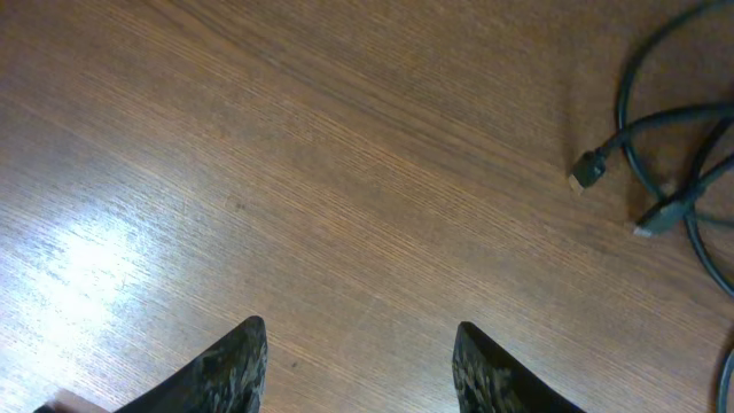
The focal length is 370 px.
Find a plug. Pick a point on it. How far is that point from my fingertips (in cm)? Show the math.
Where the fingertips would meet: pixel (363, 339), depth ≈ 9.5 cm
Plug: pixel (590, 168), depth ≈ 24.1 cm
Forward = object depth - fingertip depth = 24.1 - 9.5 = 14.6 cm
Right of the fingertips ≈ 14.6 cm
Down from the fingertips ≈ -5.9 cm
Straight-line distance = √(forward² + right² + down²) = √(14.6² + 14.6² + (-5.9)²) = 21.5 cm
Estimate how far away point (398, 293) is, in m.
0.264
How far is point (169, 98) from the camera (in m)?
0.258
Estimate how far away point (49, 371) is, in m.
0.297
